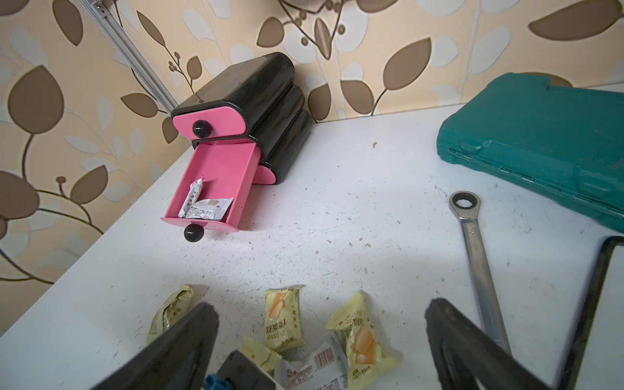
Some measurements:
[request] what sideways move puts the gripper in line with the orange biscuit @ (283, 320)? [meters] No need to be exact.
[reply] 0.04 left
[request] In the wrist-mounted camera's picture, how far above or below the tool's aim does the orange biscuit @ (283, 320) appear? [meters] No need to be exact.
[reply] 0.16 down
[request] How much reach is still needed along the approach axis to get level with the orange biscuit @ (283, 320)? [meters] No need to be exact. Digits only.
[reply] 0.11
